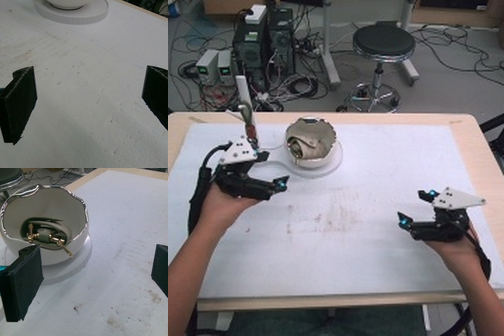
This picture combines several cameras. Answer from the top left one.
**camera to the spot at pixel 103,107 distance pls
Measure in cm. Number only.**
17.9

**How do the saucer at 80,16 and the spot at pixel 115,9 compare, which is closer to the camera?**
saucer at 80,16

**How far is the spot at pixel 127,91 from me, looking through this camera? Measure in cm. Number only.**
20.0

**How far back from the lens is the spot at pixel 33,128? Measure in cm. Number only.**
15.2

